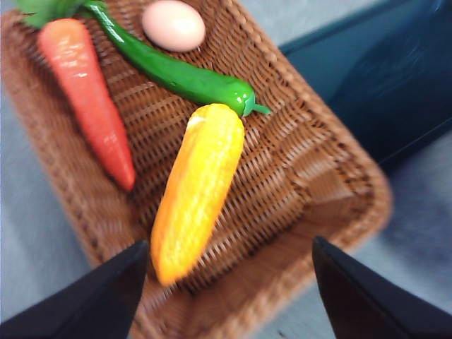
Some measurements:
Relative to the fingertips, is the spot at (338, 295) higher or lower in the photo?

lower

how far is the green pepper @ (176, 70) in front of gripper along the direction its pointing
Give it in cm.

19.2 centimetres

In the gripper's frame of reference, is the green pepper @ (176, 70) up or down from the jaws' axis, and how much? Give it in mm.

54 millimetres up

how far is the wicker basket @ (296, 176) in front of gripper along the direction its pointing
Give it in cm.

15.5 centimetres

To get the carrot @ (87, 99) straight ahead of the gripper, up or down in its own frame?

up

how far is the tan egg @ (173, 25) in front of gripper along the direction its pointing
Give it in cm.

21.1 centimetres

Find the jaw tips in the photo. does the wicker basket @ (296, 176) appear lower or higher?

higher

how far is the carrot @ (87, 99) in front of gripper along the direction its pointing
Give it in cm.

15.0 centimetres

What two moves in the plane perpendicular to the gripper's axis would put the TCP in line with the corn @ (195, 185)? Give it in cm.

2.7 centimetres to the left and 2.0 centimetres down

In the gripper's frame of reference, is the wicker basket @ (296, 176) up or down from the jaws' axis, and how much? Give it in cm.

3.3 centimetres down

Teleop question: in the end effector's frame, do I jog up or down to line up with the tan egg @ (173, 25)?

up

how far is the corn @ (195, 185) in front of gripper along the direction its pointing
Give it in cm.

10.7 centimetres

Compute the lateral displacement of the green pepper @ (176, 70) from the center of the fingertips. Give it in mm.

49 millimetres to the left

